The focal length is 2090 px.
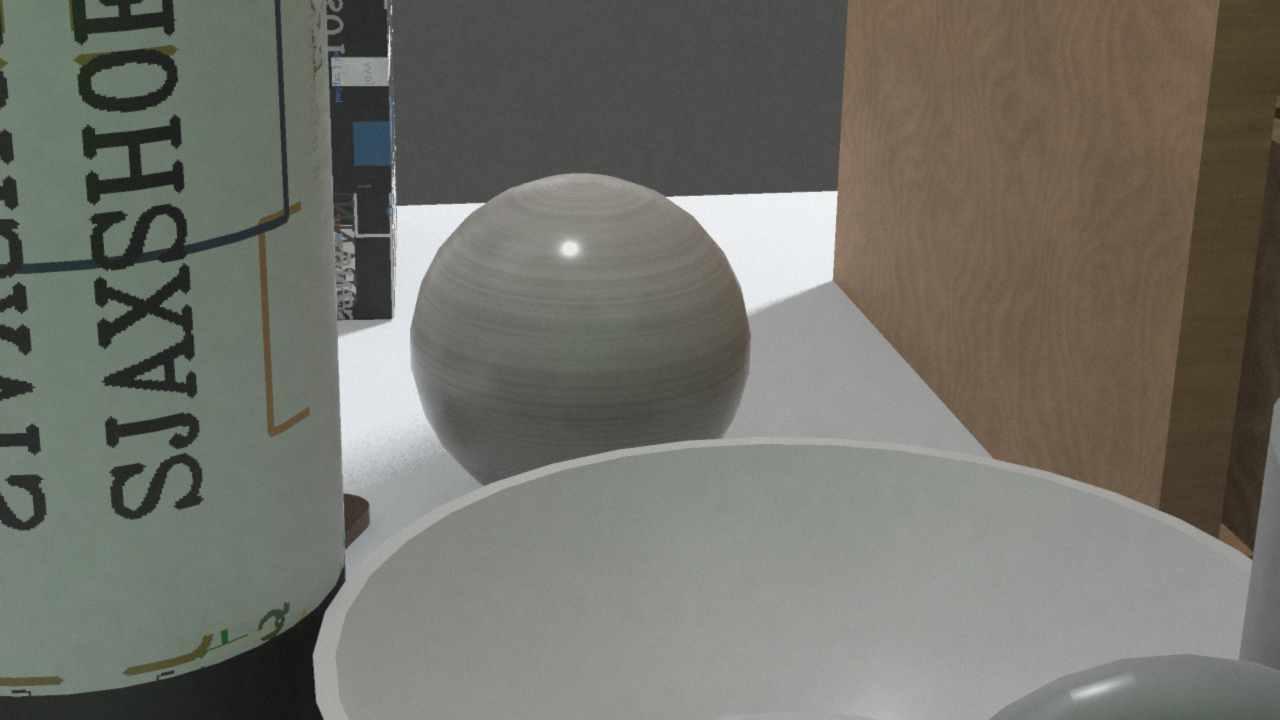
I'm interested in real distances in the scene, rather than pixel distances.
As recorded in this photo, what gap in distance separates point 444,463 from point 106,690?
17.0 centimetres

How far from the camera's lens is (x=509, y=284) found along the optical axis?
15.03 inches

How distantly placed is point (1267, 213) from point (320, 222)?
17.6 centimetres

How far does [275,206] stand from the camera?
26.7 cm

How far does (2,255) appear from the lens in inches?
9.78

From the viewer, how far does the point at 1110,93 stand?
0.379 m

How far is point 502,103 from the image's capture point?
3.536 metres

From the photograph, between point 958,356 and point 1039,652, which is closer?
point 1039,652

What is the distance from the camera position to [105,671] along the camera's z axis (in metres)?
0.271

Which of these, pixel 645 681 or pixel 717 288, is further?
pixel 717 288

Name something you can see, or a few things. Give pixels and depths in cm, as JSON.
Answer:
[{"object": "ball", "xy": [577, 328], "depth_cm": 37.8}]

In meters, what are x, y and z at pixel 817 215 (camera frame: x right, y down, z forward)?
(0.051, -0.042, 0.607)

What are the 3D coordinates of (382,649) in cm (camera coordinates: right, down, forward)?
(-3.7, 4.2, 30.1)

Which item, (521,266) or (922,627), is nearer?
(922,627)

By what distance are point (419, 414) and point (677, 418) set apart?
94 millimetres

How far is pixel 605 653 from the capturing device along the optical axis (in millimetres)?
336

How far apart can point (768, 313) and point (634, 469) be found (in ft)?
0.609

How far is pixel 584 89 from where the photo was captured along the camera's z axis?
3639 millimetres
